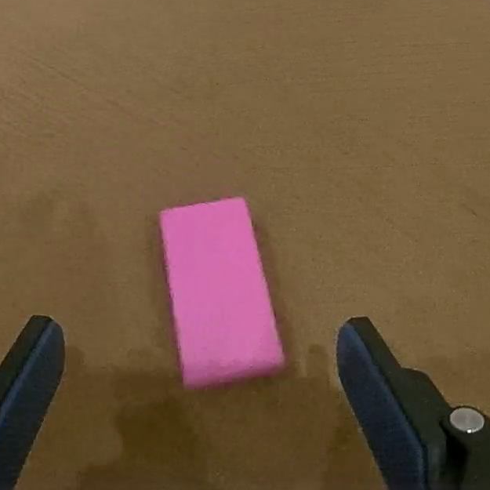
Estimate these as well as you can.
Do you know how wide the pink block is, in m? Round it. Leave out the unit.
0.03
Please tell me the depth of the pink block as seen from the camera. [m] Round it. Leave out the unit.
0.15
